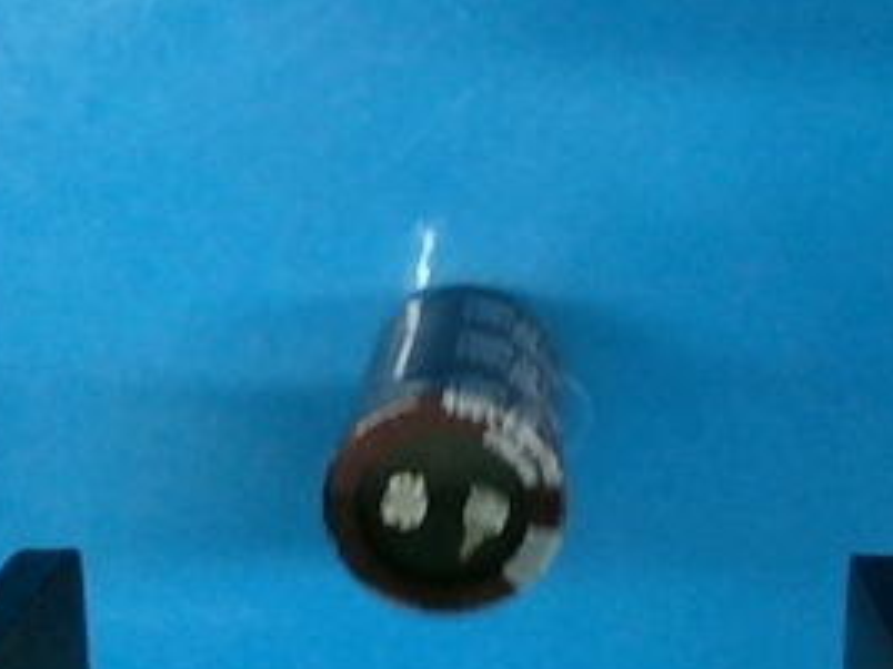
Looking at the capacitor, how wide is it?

1.1 inches

